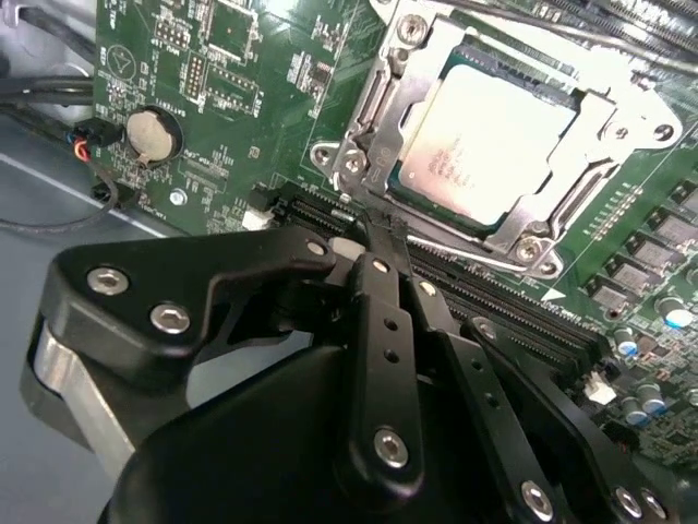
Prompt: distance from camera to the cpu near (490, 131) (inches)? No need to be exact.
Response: about 5 in

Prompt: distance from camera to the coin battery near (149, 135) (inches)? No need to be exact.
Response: about 7 in

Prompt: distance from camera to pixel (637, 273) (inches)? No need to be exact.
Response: about 6 in

